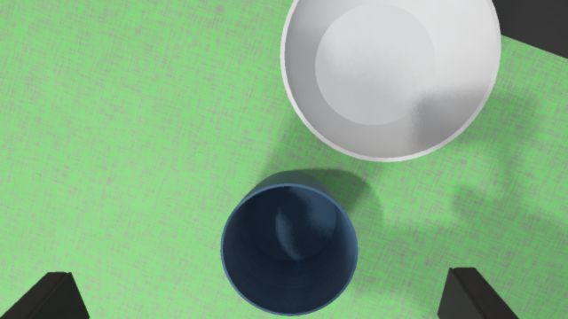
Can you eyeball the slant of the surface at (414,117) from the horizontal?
53°
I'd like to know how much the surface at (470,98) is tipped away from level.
63°
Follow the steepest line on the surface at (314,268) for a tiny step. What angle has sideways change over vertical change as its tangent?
3°
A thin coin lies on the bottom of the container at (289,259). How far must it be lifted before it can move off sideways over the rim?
6.7 cm
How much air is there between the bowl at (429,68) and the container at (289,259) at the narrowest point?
2.5 cm
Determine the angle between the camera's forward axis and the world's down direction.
6°
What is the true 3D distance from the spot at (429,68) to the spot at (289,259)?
18.1 cm
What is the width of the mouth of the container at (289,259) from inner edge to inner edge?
7.6 cm
